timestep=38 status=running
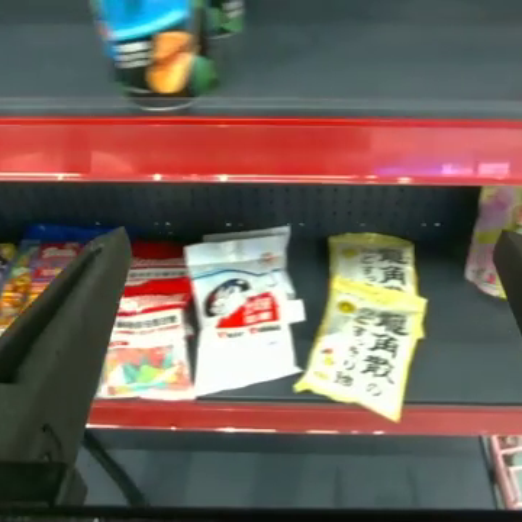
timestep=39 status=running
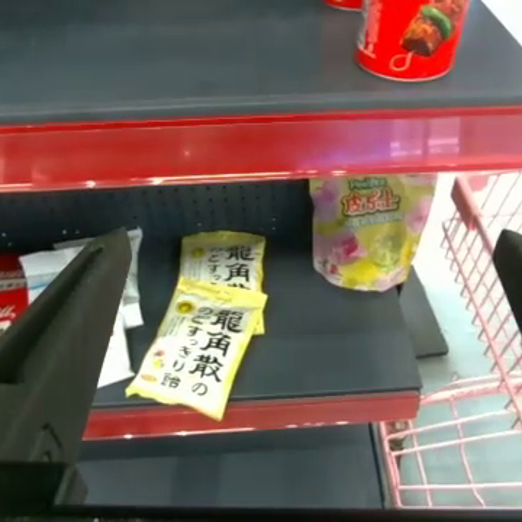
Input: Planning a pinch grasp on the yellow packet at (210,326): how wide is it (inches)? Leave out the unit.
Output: 5
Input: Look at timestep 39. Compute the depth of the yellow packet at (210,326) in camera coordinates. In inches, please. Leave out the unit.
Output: 25
